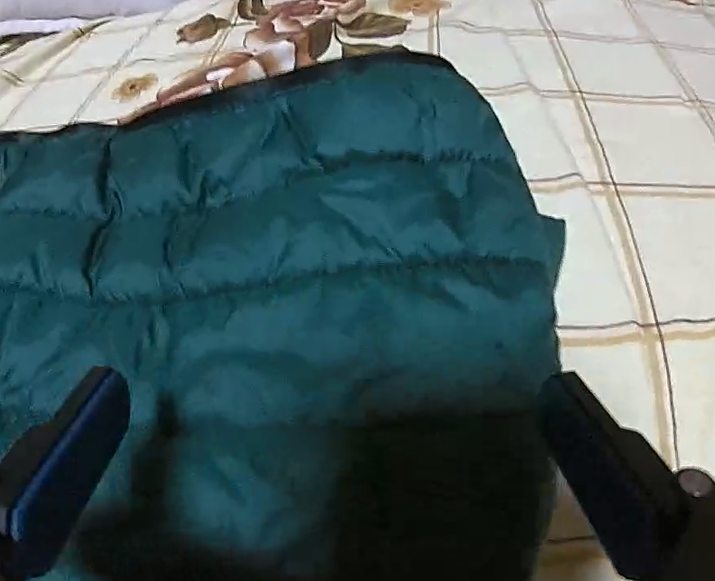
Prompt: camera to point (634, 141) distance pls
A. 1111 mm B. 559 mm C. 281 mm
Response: C. 281 mm

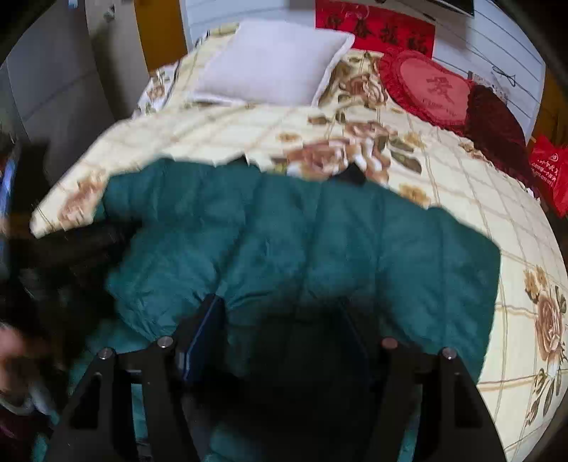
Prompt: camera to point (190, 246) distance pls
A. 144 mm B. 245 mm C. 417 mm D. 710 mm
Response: A. 144 mm

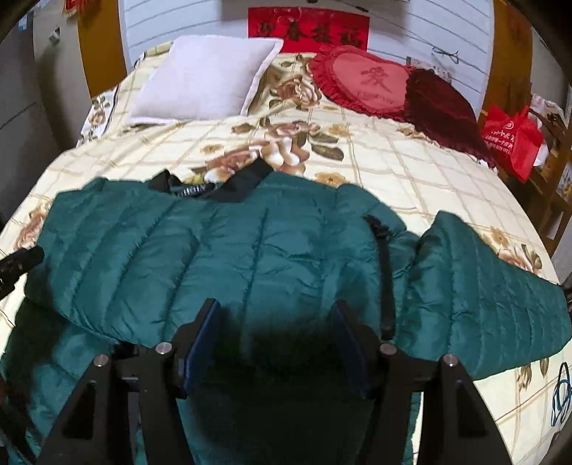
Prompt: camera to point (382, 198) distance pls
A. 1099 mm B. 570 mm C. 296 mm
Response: C. 296 mm

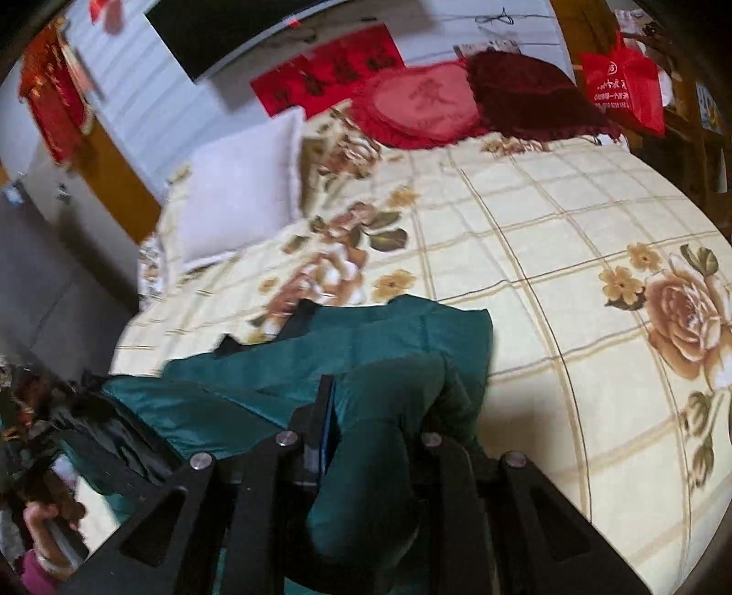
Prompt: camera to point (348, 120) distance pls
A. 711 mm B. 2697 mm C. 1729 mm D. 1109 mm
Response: A. 711 mm

